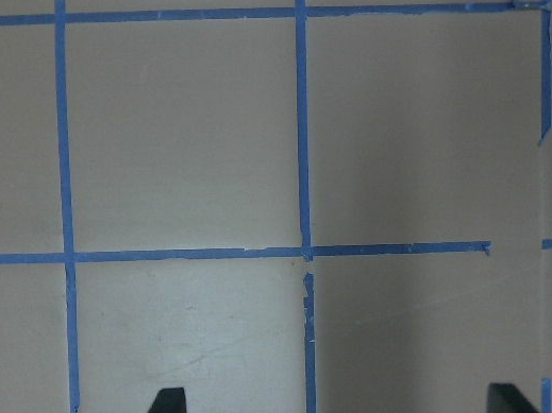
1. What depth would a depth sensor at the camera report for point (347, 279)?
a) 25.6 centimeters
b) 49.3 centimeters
b
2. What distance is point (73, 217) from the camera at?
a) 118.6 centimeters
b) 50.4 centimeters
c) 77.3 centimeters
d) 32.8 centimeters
b
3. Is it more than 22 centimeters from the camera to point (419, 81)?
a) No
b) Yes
b
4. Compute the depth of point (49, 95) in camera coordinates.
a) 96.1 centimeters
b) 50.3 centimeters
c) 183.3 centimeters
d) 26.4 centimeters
b
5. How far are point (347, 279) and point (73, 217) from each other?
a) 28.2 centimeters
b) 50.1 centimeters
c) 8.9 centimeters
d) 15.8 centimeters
a
